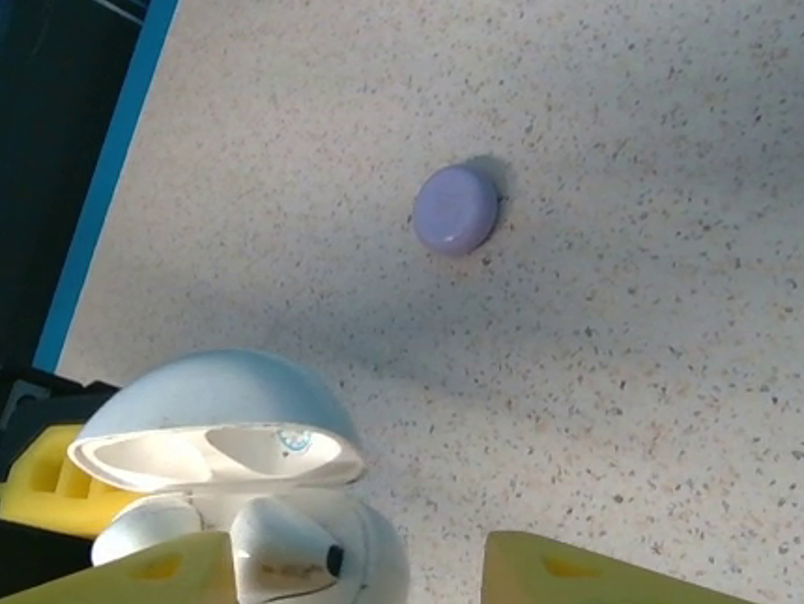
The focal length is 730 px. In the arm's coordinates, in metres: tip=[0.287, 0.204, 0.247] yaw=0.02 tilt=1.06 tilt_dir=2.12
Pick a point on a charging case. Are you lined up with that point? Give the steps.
Charging case: pixel (221, 429)
Going straight down, the gripper lands at: (390, 568)
Gap right in the image ≈ -0.014 m
Gap up in the image ≈ 0.018 m
Image right, in the arm's axes = (cos(yaw), sin(yaw)) = (cos(0.02), sin(0.02)) = (1.000, 0.020)
Image up, in the arm's axes = (-sin(yaw), cos(yaw)) = (-0.020, 1.000)
Move = gap right × image right + gap up × image up = -0.014 × (1.000, 0.020) + 0.018 × (-0.020, 1.000) = (-0.014, 0.018) m
Goal = tip + move = (0.287, 0.204) + (-0.014, 0.018) = (0.273, 0.222) m
Distance to move = √((-0.014)² + 0.018²) = 0.023 m
Lined up (within 0.02 m)? 0.023 ≥ 0.02, so no
